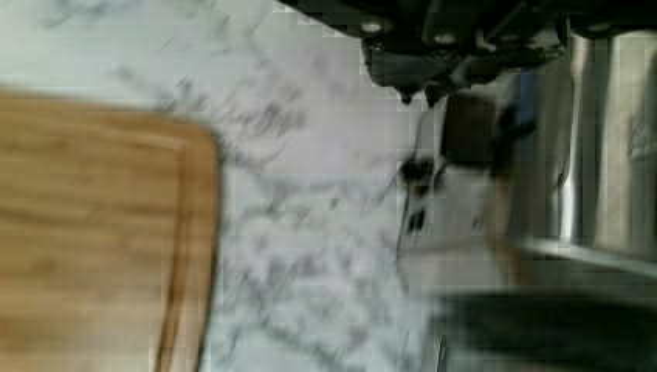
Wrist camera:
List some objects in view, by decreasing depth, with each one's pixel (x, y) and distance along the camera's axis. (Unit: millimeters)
wooden cutting board: [109, 217], 332 mm
metallic silver appliance: [583, 217], 216 mm

